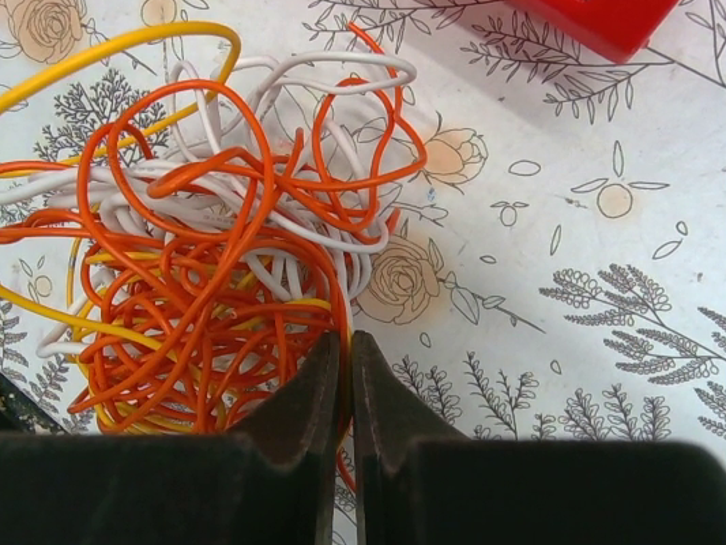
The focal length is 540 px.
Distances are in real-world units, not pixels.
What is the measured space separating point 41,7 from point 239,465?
8.01 inches

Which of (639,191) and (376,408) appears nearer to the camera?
(376,408)

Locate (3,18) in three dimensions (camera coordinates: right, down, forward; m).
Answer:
(-0.125, -0.089, 0.183)

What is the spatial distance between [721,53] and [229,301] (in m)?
0.142

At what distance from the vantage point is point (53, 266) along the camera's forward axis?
184mm

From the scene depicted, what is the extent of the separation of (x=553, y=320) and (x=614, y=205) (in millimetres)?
36

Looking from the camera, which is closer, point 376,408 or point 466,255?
point 376,408

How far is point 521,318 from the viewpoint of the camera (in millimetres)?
154

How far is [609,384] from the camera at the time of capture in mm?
150

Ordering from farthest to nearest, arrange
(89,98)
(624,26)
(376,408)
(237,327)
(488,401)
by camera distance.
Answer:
(89,98) → (488,401) → (237,327) → (624,26) → (376,408)

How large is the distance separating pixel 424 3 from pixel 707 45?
2.98 inches

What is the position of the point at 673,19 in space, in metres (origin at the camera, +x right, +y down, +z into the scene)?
(0.082, -0.066, 0.142)

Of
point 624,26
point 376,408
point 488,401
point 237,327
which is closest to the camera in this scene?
point 376,408

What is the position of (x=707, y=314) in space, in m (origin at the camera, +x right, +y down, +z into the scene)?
(0.092, 0.011, 0.144)

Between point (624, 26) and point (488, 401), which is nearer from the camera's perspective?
point (624, 26)

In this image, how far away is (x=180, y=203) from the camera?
0.133 metres

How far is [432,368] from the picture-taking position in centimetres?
16.0

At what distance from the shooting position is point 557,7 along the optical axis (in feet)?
0.390

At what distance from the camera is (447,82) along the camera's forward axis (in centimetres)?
15.4

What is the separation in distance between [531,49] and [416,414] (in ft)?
0.365

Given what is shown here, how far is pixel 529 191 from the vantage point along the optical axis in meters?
0.151

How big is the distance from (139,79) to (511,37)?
0.384ft

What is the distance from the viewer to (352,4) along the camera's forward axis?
0.519 feet
